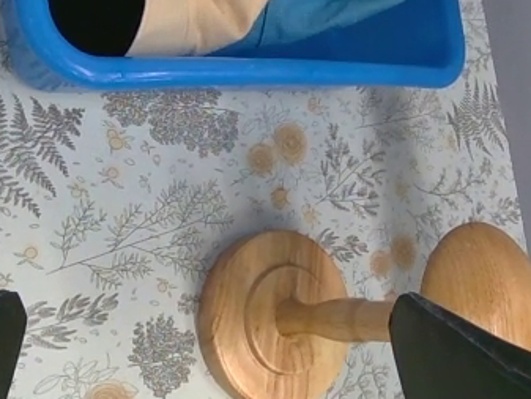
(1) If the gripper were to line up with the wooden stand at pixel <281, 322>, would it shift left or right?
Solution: Right for the wooden stand at pixel <281, 322>.
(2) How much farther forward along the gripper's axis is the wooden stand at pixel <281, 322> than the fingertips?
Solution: The wooden stand at pixel <281, 322>: 18.0 cm.
